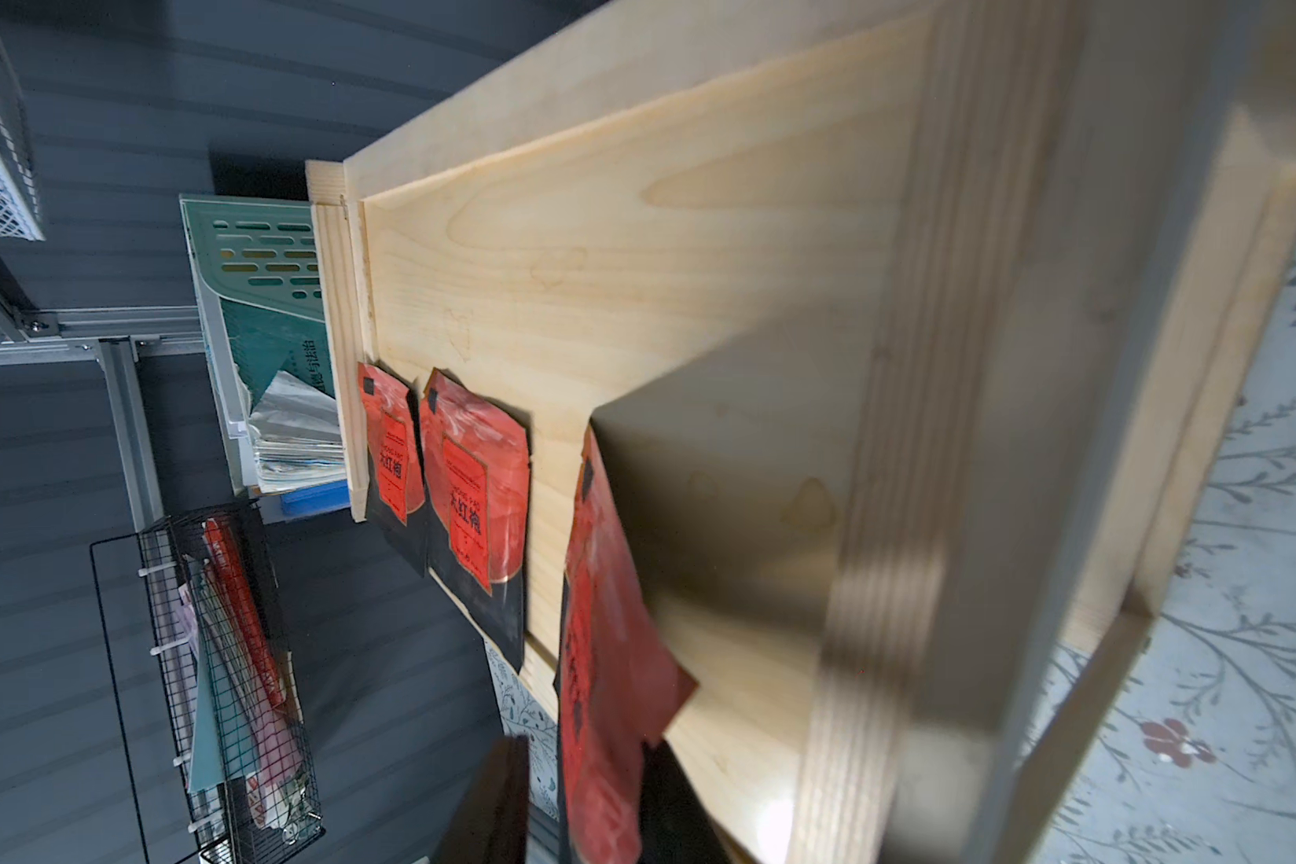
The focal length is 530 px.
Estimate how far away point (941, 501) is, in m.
0.063
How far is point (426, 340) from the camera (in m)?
0.217
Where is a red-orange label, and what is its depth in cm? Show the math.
Position in the image: (468, 473)
Edges: (463, 448), (473, 575)
Span in pixels = √((473 − 463)² + (575 − 448)²) = 127 px
Real span ≈ 4.8 cm
Distance from the camera = focal length × real span ÷ span in pixels = 530 × 4.8 ÷ 127 = 20.0 cm
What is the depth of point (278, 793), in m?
0.560
